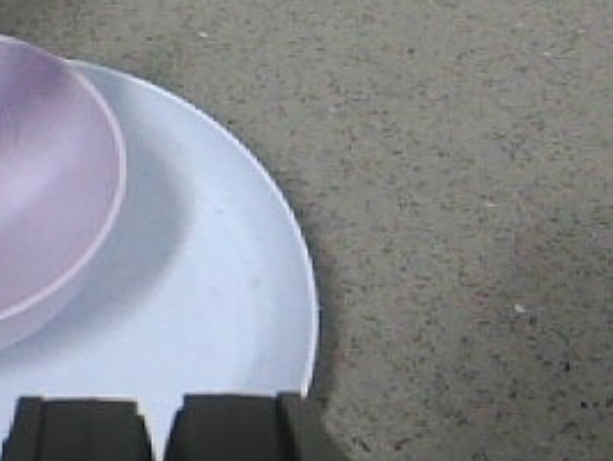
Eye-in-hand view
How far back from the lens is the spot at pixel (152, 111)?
44.0 cm

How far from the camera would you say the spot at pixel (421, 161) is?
48.1 cm

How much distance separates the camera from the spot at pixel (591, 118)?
51.3 cm

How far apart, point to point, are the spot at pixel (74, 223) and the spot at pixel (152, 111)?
6.1 cm

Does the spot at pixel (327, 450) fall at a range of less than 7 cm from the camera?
no

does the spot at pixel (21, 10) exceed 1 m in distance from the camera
no

